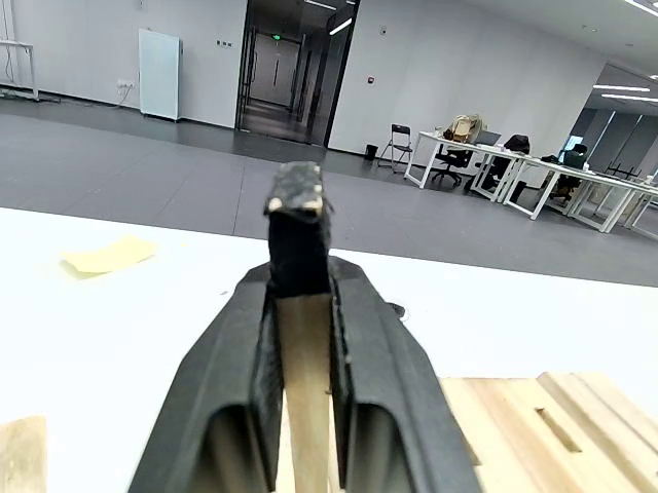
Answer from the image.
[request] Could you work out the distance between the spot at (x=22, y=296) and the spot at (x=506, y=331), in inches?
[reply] 20.4 inches
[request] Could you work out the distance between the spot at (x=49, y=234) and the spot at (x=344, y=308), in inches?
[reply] 17.2 inches
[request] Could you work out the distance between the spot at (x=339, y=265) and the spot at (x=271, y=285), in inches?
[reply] 0.7 inches
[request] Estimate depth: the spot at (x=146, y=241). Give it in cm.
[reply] 39.4 centimetres
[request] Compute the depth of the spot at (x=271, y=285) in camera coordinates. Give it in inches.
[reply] 2.9 inches
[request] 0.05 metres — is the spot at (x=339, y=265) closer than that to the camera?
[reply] No
